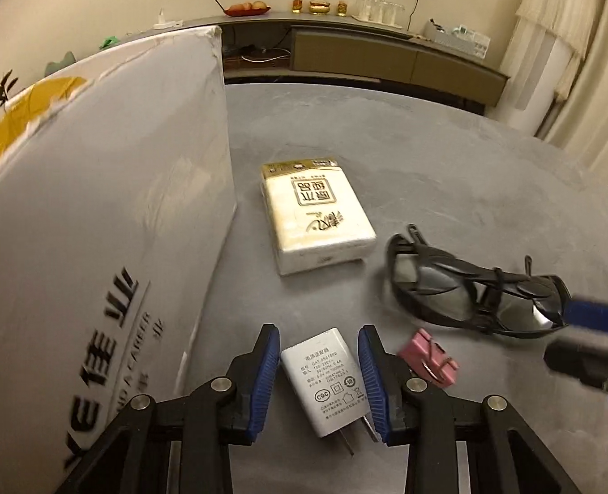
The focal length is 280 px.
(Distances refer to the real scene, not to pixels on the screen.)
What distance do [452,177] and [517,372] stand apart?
0.181 m

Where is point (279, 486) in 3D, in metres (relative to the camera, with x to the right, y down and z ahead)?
(-0.013, 0.110, 0.091)

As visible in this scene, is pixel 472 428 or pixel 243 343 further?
pixel 243 343

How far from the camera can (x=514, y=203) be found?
218 mm

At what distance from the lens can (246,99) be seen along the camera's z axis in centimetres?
29.4

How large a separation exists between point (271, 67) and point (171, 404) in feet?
4.554

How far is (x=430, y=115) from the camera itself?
308 mm

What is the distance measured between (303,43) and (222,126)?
3.928ft

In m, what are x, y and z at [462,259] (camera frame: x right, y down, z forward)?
(0.112, 0.007, 0.172)

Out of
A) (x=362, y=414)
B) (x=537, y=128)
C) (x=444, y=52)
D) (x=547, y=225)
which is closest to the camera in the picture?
(x=362, y=414)

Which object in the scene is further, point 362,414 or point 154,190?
point 362,414

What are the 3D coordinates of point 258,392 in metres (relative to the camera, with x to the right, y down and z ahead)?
(-0.015, 0.045, 0.077)

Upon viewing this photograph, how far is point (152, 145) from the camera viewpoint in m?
0.071

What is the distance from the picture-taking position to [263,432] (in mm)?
107

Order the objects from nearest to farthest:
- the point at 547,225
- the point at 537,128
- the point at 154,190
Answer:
1. the point at 154,190
2. the point at 547,225
3. the point at 537,128

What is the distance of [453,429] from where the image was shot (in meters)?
0.052

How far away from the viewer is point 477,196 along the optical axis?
0.705 feet

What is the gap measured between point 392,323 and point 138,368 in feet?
0.414

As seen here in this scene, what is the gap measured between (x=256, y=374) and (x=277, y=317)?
0.195 feet

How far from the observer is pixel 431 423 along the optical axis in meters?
0.056

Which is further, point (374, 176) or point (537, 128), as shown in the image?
point (537, 128)

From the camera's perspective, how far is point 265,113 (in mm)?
272

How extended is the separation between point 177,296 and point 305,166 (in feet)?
0.378
